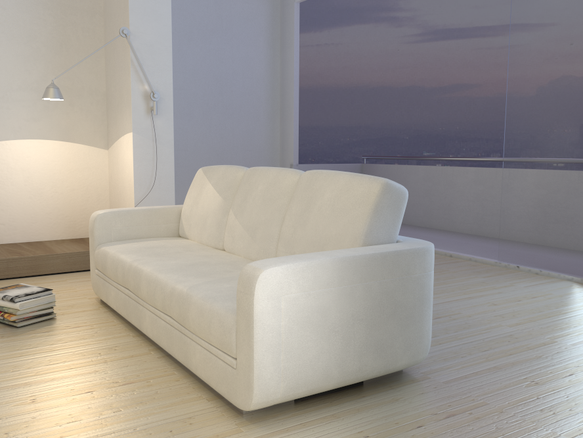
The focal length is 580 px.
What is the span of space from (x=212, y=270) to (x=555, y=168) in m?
2.96

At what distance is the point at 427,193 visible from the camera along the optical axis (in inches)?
276

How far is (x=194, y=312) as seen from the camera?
7.61ft

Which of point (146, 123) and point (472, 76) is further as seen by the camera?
point (472, 76)

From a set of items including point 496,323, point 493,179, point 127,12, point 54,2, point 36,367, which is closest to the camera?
point 36,367

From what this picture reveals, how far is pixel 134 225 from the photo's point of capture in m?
3.75

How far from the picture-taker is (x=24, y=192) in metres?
4.89

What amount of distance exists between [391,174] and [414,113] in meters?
3.05

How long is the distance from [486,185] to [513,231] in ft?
5.33

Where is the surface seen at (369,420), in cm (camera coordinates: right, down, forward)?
(28, 72, 207)

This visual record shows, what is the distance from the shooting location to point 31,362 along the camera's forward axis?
2.60 metres

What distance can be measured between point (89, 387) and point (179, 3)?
540cm

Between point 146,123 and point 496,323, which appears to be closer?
point 496,323

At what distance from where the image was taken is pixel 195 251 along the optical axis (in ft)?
10.8

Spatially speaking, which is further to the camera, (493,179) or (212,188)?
(493,179)

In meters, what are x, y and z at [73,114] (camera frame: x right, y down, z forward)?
(-1.90, -0.91, 5.05)

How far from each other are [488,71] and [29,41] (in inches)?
292

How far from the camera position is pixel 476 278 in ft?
14.4

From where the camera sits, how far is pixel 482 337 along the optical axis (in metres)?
3.00

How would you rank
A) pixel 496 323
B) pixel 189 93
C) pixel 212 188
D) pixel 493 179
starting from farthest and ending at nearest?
pixel 189 93 → pixel 493 179 → pixel 212 188 → pixel 496 323

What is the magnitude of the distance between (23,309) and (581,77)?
13.1 ft

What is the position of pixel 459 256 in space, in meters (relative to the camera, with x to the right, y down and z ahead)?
(1.49, 0.33, 5.21)

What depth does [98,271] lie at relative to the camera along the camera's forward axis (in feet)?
11.8
